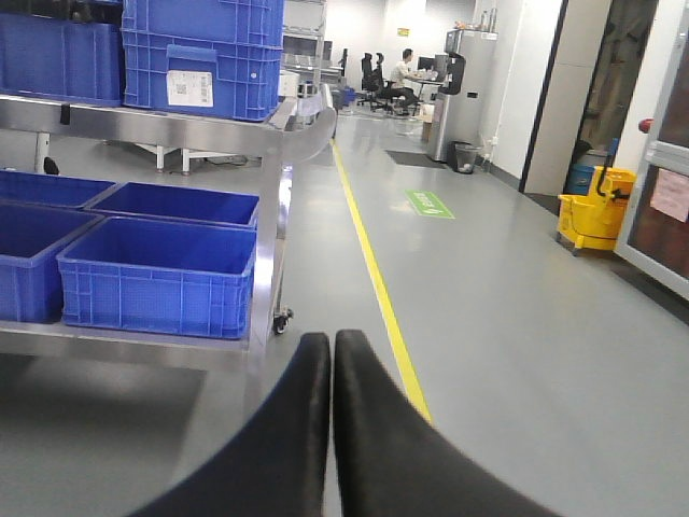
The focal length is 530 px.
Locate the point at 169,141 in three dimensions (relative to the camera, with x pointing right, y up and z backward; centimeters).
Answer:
(-30.6, 17.4, -99.1)

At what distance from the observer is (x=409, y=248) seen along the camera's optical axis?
10.158 feet

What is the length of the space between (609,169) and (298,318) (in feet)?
7.318

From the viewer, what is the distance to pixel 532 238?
11.760 ft

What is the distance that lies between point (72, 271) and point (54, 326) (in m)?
0.132

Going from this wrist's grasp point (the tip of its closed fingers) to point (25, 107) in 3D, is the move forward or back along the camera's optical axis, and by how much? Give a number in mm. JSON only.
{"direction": "forward", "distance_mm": 860}

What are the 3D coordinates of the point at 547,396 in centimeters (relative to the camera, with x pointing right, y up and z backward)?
(73.6, -55.8, -185.3)

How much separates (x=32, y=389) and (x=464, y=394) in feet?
4.373

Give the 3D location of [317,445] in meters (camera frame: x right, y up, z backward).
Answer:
(-0.002, -0.029, -0.074)

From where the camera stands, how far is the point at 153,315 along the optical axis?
1.182m

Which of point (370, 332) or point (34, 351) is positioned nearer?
point (34, 351)

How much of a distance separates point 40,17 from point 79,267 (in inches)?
20.11

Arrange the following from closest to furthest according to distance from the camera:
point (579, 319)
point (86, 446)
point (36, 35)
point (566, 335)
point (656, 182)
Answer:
point (36, 35) < point (86, 446) < point (566, 335) < point (579, 319) < point (656, 182)

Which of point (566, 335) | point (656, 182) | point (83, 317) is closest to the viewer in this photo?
point (83, 317)

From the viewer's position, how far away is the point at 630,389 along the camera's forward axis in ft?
6.452

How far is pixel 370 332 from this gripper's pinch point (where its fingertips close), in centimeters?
202.7

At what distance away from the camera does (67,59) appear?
1.098 meters

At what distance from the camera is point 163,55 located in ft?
3.646

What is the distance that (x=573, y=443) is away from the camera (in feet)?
5.364

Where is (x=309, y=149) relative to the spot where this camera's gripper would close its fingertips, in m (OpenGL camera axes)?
(-0.047, 0.192, -0.876)

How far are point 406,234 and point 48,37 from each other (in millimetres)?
2506

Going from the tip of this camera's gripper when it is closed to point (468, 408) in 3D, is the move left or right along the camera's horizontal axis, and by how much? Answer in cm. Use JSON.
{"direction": "right", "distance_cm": 43.3}

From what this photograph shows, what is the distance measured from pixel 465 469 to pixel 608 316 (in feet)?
9.249

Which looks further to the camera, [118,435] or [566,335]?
[566,335]

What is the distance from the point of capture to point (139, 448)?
1380 millimetres

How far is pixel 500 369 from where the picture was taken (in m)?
1.979

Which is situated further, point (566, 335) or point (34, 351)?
point (566, 335)
